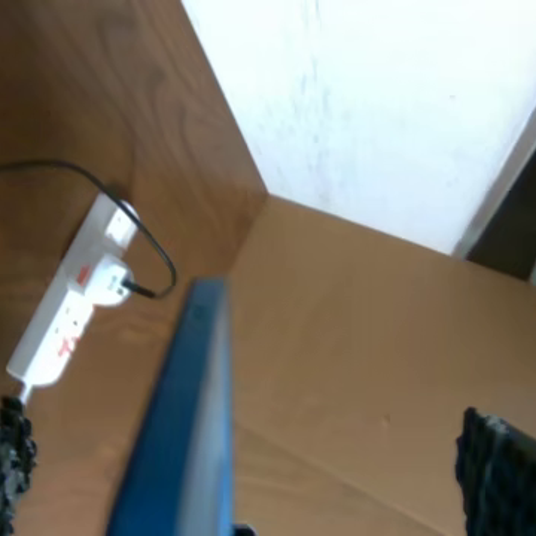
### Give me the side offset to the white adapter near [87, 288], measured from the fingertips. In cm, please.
15.6cm left.

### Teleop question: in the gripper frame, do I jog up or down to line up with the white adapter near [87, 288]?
Down.

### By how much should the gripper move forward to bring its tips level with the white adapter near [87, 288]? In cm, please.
33.1cm.

